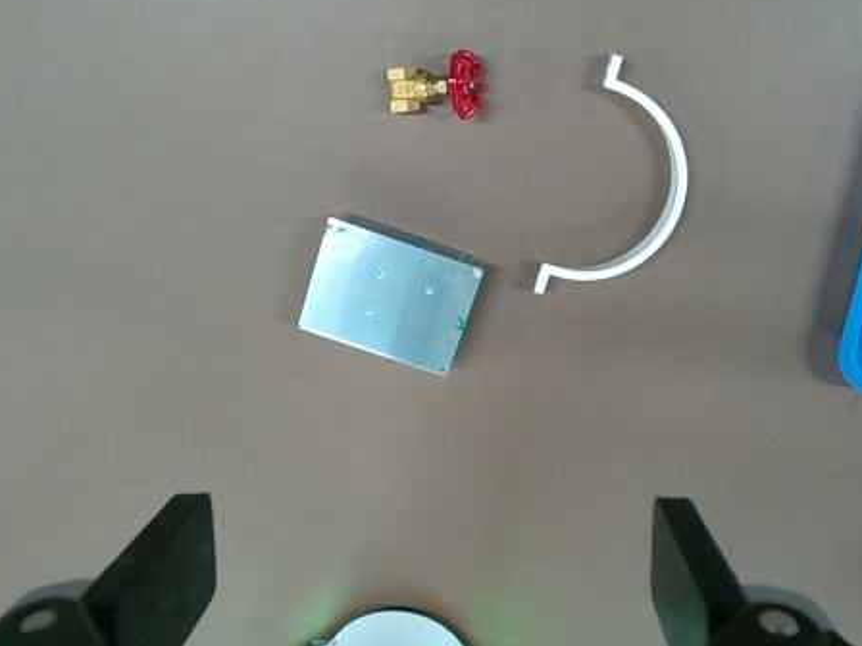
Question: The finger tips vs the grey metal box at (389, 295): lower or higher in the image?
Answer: lower

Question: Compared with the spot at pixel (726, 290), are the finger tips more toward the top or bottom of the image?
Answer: bottom

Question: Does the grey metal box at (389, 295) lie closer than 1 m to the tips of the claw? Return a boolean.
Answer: true

